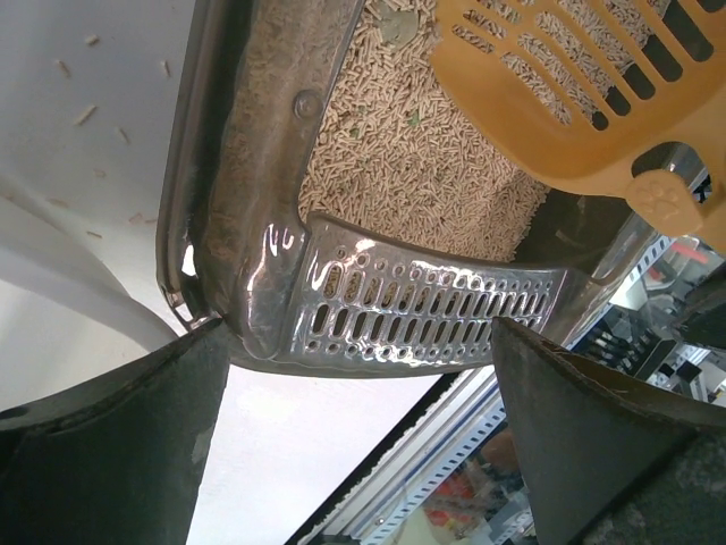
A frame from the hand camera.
Of the spot at pixel [141, 47] and the spot at pixel [218, 488], which lies nearer to the camera? Tell me briefly.
=> the spot at pixel [141, 47]
What's the camera depth reading for the spot at pixel [359, 393], in m? Tell me briefly.
=> 0.332 meters, roughly.
Which is the far one, the spot at pixel [427, 479] or the spot at pixel [177, 285]? Tell me briefly.
=> The spot at pixel [427, 479], I'd say.
If you measured straight from the spot at pixel [427, 479] to the spot at pixel [195, 167] with a ruler, what would you get, in m? Tell me briefly.
=> My estimate is 0.436 meters.
how far the spot at pixel [177, 285] from the spot at pixel [141, 47]
Measure in m. Tell me briefly.
=> Approximately 0.090 meters.
Please estimate how far the spot at pixel [359, 393] lies from the spot at pixel [83, 518]. Measure in m. Tell me briefly.
=> roughly 0.268 meters
